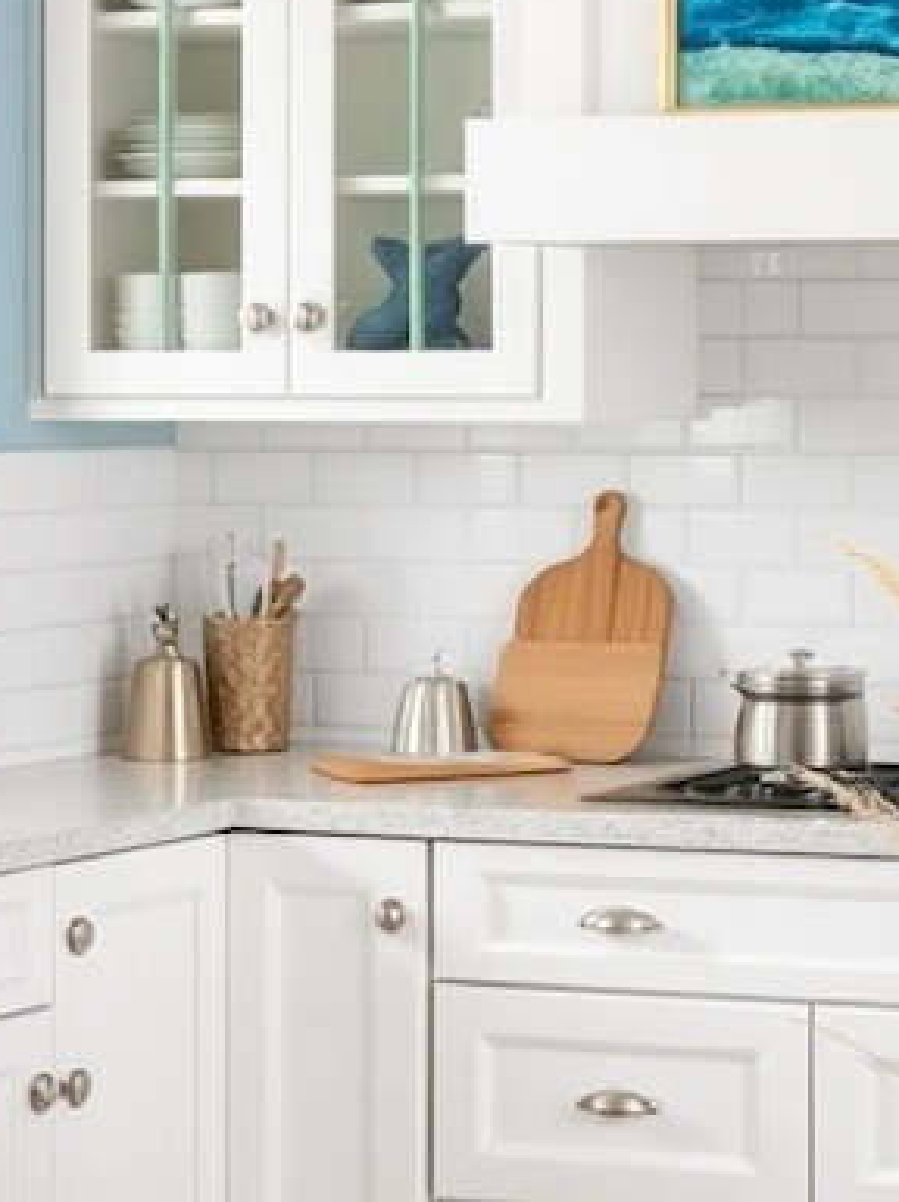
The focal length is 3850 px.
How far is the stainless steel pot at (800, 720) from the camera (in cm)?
502.7
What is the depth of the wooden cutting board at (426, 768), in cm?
505.5
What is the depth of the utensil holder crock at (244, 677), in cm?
539.1
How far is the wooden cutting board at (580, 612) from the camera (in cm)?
531.6
